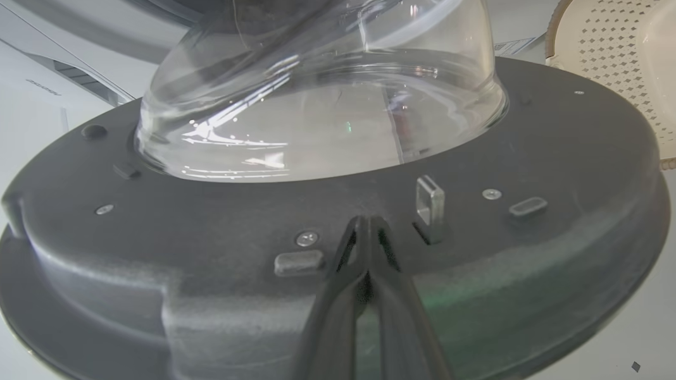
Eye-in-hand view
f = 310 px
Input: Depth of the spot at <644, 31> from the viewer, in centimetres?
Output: Around 32.4 centimetres.
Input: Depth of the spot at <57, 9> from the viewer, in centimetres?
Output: Around 25.9 centimetres.
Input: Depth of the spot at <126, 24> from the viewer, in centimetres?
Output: Around 28.4 centimetres.
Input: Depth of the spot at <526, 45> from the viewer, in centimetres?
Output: Around 47.2 centimetres.
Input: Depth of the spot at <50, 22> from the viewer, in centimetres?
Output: Around 27.1 centimetres.
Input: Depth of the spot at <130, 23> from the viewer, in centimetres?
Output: Around 28.3 centimetres.
